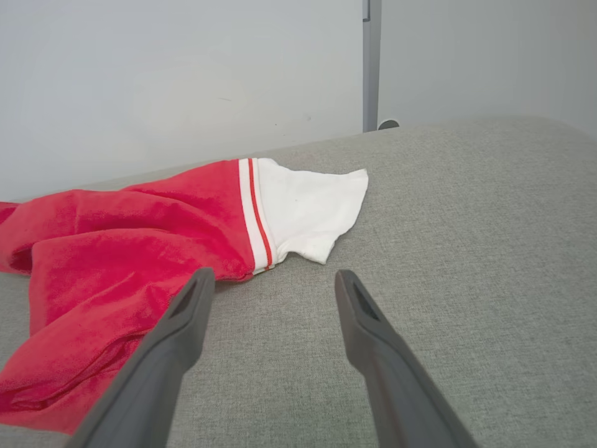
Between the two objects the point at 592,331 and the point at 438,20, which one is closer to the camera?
the point at 592,331

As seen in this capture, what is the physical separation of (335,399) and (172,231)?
0.554 feet

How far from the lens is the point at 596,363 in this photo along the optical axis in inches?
6.73

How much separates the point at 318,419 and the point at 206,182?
204 millimetres

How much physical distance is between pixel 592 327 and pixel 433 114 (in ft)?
1.899

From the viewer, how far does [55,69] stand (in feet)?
1.681

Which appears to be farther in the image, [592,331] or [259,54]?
[259,54]

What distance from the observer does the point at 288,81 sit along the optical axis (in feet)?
1.868

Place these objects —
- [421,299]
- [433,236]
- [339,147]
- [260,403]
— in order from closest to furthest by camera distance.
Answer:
[260,403] < [421,299] < [433,236] < [339,147]

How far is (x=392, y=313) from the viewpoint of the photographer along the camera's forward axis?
0.204m

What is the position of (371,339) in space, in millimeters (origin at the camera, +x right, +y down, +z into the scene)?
(18, 29, 77)

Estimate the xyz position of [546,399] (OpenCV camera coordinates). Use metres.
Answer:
(0.131, 0.092, 0.160)

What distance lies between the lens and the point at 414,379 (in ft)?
0.212

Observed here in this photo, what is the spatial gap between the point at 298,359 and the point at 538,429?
127 millimetres

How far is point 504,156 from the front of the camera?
33.1cm

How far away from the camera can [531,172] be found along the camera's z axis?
30.4 cm

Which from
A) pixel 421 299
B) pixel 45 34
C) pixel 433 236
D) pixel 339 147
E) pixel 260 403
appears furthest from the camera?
pixel 45 34

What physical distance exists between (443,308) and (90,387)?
219mm

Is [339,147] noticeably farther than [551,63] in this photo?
No

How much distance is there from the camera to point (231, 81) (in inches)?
22.02

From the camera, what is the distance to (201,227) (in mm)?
240

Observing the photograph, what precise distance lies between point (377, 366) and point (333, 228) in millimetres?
191

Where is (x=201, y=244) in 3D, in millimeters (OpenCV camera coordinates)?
(-75, 16, 229)
